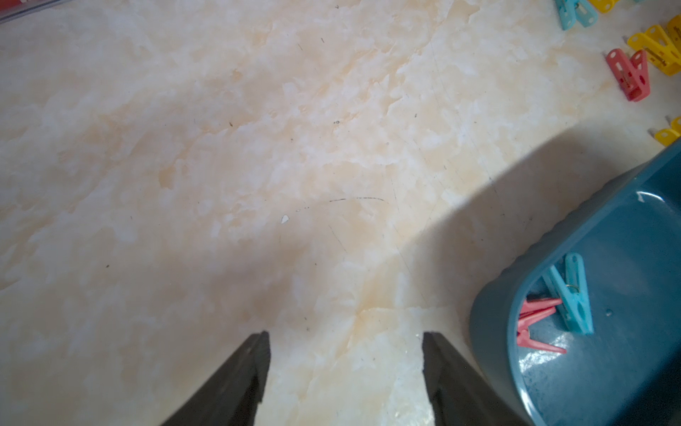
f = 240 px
In the pointing direction, the distance still to close between the jaws and the red clothespin near (x=533, y=315) is six centimetres.
Distance from the fingertips to the teal clothespin near (x=573, y=290): twenty centimetres.
The TCP must translate sideways to align with the red clothespin near (x=533, y=315), by fourteen centimetres to the right.
